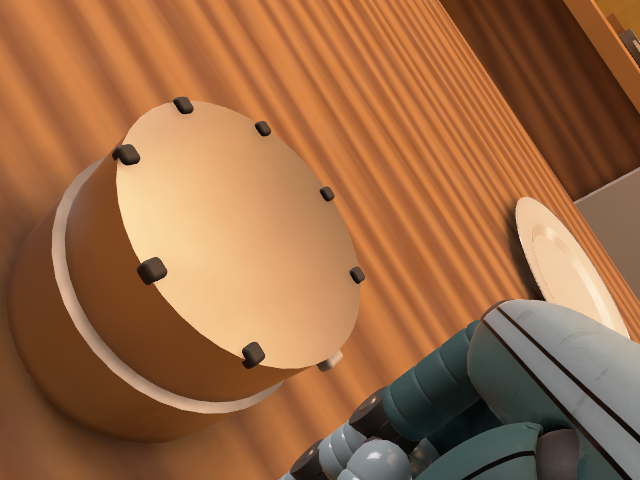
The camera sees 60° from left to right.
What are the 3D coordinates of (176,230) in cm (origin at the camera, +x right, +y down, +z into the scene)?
(-5.4, -0.4, 20.9)

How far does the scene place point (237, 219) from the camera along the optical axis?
0.236 metres

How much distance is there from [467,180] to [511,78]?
3.122ft

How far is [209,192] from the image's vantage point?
0.232 m

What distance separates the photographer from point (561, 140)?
154.9 cm

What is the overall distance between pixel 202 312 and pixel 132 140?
7.4cm

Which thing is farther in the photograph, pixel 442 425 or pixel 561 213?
pixel 561 213

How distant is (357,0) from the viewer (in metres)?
0.800

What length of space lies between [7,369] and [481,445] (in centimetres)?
22.4

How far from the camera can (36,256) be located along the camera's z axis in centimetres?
23.3

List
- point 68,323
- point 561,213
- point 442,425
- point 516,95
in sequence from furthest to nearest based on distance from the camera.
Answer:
point 516,95
point 561,213
point 68,323
point 442,425

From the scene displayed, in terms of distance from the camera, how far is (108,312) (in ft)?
0.679

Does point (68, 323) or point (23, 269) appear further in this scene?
point (23, 269)

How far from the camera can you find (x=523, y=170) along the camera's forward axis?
3.289ft

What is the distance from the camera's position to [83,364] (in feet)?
0.721

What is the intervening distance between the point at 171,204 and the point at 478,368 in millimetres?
146

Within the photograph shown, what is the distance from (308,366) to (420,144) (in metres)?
0.526

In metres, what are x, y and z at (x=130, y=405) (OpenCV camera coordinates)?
(-0.079, 0.069, 0.228)

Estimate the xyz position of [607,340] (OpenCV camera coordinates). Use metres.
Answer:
(0.046, 0.016, 0.089)

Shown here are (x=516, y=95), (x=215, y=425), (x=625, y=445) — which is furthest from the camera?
(x=516, y=95)

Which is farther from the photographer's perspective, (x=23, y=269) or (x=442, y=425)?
(x=23, y=269)

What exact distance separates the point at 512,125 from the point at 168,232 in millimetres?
1034

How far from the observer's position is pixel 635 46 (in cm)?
231.6
